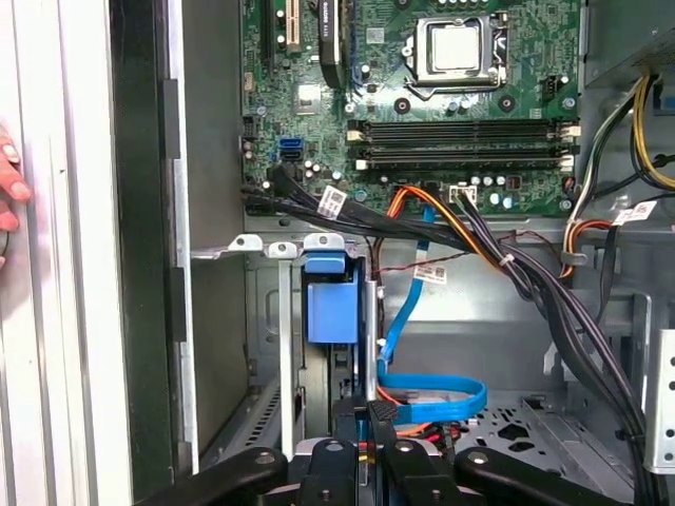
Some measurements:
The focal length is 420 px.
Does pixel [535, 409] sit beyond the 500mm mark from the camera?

No

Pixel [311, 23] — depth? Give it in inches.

12.1in or so.

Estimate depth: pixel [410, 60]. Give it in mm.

303mm from the camera.

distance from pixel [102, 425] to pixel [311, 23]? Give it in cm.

Roughly 37.8cm in a straight line.

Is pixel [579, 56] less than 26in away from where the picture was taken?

Yes

